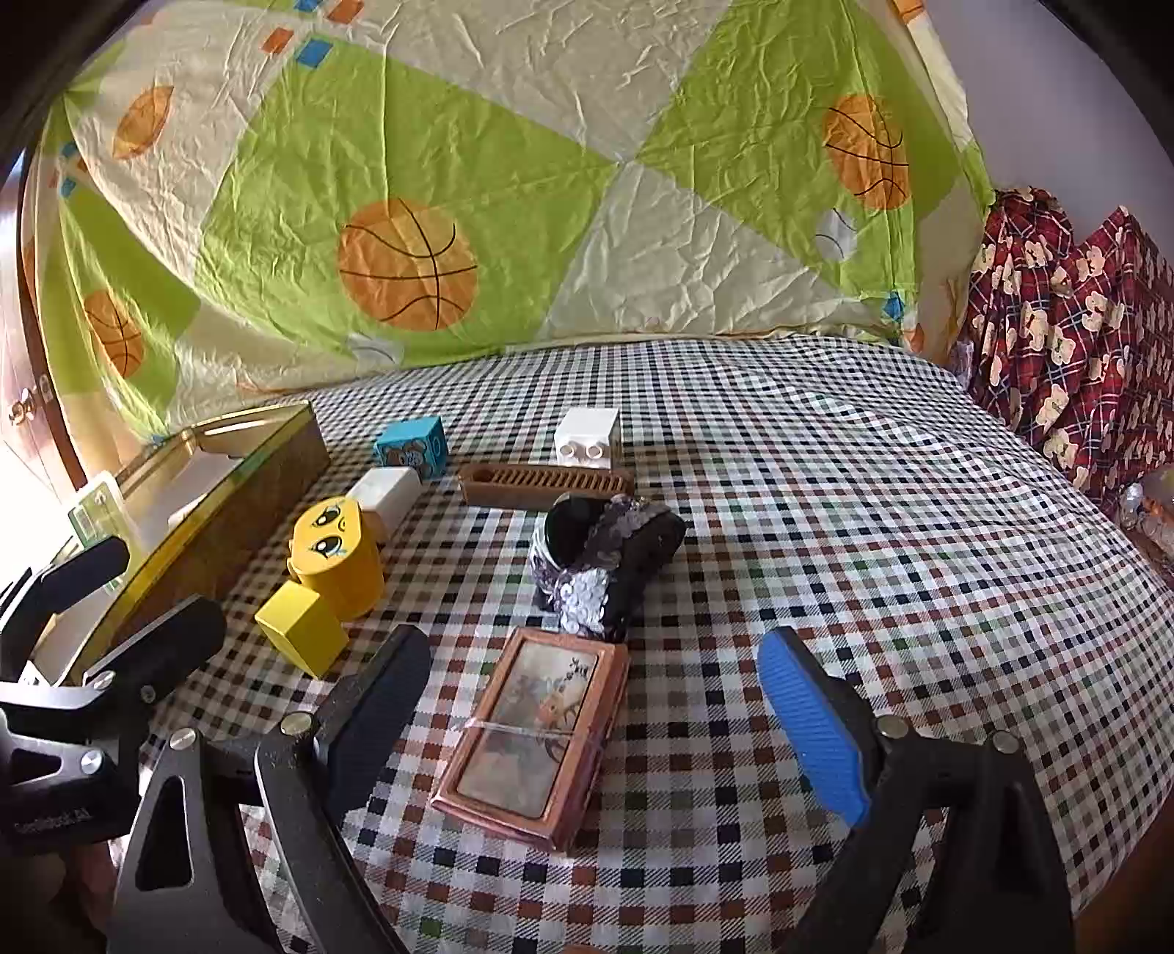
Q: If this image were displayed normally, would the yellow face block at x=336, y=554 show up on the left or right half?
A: left
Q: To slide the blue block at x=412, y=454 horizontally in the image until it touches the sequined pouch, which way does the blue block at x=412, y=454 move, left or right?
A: right
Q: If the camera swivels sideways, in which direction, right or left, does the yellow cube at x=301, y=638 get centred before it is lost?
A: left
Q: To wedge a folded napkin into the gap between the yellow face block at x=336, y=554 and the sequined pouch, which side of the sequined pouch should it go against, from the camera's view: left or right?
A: left
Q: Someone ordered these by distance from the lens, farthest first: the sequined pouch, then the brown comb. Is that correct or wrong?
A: wrong
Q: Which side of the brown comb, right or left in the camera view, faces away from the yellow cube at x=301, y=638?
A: right
